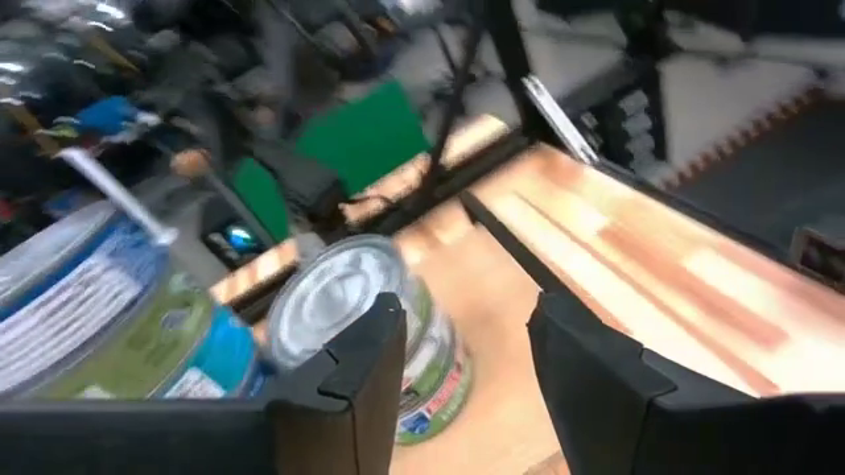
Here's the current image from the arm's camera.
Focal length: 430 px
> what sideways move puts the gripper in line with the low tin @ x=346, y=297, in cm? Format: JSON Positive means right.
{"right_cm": -5.3}
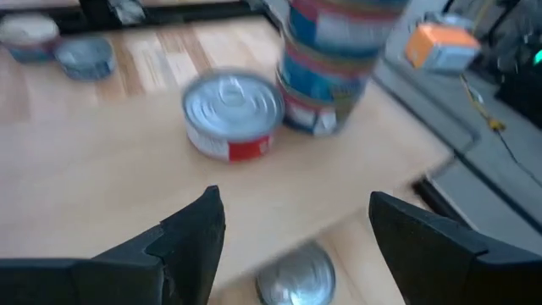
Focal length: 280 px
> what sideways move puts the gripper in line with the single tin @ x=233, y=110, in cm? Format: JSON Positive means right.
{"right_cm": -4.6}
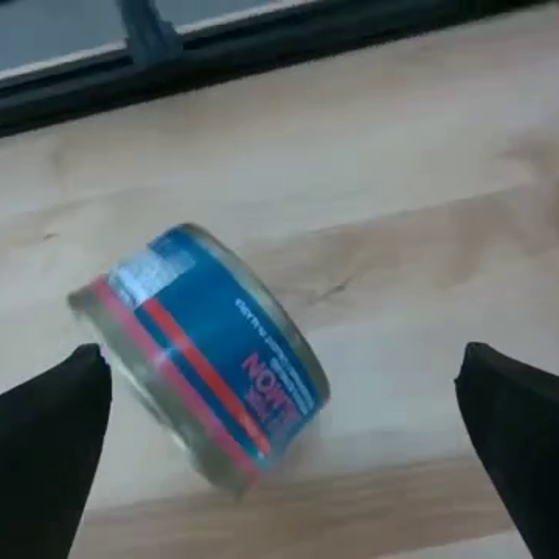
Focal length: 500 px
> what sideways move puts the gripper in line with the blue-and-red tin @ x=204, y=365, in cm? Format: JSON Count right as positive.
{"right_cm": -1.8}
